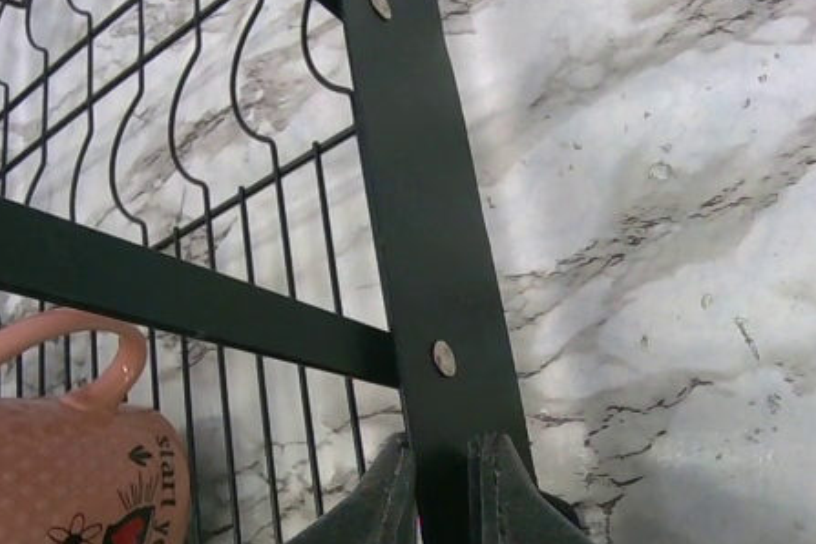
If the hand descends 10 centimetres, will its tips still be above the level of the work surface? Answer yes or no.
no
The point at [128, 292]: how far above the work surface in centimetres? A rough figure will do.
12
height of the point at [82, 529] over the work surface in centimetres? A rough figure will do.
6
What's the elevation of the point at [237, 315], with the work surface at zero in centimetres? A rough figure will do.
10
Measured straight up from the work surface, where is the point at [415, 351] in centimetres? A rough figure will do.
6
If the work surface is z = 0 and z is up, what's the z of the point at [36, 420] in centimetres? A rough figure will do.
7
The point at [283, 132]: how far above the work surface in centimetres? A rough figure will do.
0
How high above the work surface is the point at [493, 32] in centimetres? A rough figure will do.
0
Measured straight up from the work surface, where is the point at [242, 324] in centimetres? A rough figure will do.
10
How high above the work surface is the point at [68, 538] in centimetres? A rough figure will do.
6
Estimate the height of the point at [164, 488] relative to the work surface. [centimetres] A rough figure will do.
3
